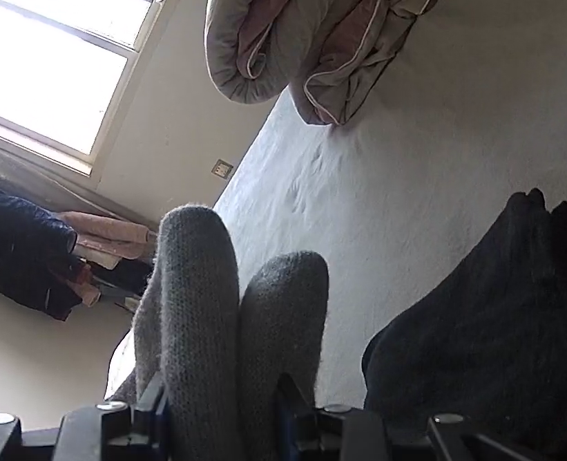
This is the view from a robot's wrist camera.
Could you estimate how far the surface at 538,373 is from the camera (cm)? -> 16.7 cm.
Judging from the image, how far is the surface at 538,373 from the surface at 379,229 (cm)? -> It comes to 36.1 cm.
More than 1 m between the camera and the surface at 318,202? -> No
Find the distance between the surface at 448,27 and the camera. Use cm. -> Somewhere near 54.7 cm.
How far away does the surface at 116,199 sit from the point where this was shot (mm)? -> Roughly 2687 mm from the viewpoint.
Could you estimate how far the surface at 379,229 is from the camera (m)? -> Its depth is about 0.524 m.
